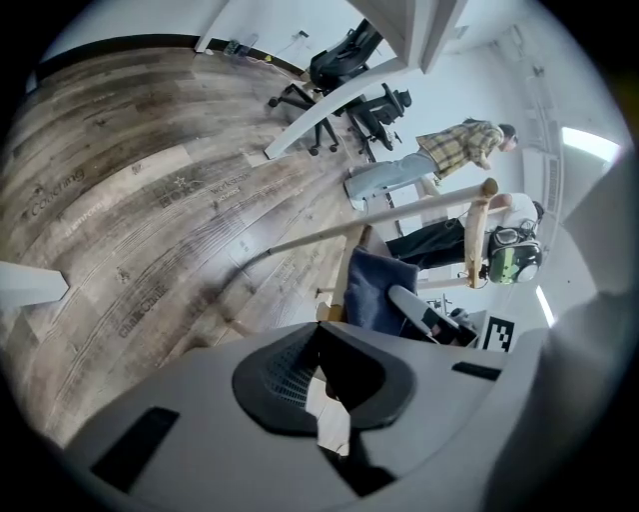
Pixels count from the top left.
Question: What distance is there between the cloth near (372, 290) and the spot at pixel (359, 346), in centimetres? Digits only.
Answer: 14.8

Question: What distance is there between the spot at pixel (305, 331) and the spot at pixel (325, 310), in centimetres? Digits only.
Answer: 14.6

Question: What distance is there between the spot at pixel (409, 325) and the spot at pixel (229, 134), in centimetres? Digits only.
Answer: 84.7

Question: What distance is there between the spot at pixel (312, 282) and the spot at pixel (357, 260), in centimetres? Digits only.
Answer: 53.9

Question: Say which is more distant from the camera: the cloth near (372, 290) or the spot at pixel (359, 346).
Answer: cloth near (372, 290)

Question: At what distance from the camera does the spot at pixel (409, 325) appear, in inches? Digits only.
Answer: 7.1

